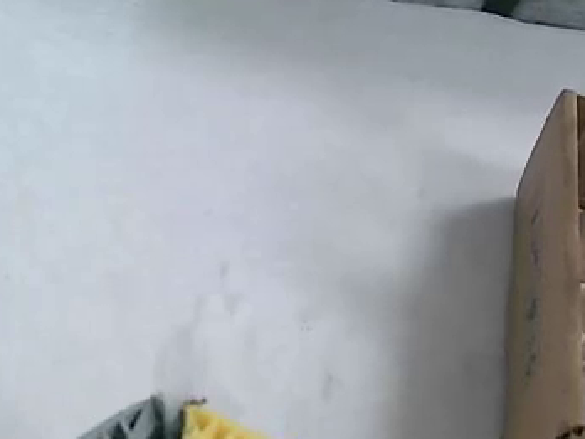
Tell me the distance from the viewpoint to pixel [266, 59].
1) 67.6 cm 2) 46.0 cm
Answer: 2) 46.0 cm
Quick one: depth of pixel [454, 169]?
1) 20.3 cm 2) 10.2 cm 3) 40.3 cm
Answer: 3) 40.3 cm
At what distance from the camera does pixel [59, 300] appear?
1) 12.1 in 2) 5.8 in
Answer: 1) 12.1 in
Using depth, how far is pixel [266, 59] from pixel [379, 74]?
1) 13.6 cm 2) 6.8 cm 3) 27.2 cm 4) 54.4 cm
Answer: 2) 6.8 cm
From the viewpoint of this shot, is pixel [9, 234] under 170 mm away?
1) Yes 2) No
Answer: 2) No
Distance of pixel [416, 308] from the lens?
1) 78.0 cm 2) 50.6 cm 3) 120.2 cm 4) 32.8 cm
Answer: 4) 32.8 cm
